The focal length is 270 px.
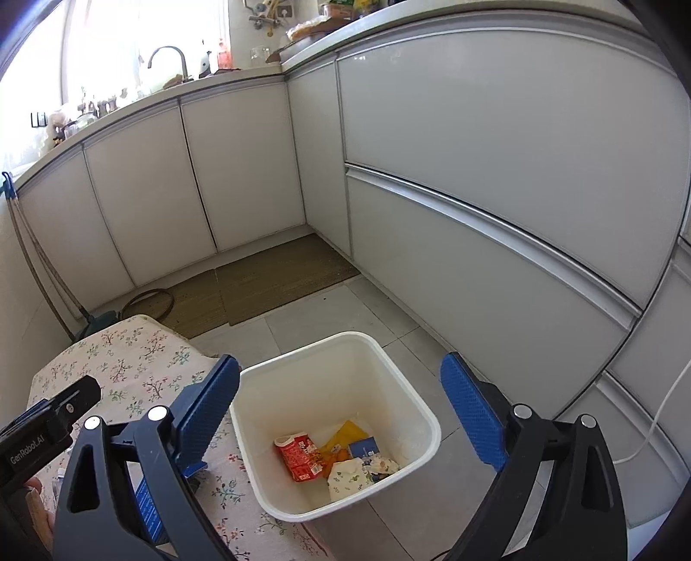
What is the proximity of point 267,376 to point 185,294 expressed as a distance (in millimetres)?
802

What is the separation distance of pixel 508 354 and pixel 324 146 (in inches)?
29.53

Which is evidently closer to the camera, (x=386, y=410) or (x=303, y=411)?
(x=386, y=410)

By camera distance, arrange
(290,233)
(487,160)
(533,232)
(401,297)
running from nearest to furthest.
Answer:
(533,232), (487,160), (401,297), (290,233)

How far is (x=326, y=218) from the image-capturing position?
958 millimetres

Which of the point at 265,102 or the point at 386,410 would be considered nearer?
the point at 386,410

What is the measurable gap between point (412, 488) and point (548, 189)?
0.569 meters

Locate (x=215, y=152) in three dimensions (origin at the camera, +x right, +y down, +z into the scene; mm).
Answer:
(-461, -489, 816)

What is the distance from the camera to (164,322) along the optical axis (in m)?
0.838

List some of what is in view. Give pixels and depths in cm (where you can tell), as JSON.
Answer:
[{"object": "red carton", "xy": [299, 462], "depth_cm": 37.6}, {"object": "white cable", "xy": [654, 423]}, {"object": "white bin", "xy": [337, 414], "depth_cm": 49.8}]

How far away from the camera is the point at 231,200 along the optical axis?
0.948 m

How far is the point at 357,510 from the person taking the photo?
0.378m

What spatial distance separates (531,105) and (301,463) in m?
0.639

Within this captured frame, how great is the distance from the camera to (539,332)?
336mm

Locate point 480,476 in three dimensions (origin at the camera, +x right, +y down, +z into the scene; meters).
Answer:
(0.295, 0.402, 0.392)

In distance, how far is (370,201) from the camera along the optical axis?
659 mm

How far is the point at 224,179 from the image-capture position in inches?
35.02

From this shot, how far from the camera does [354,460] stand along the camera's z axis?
421 millimetres
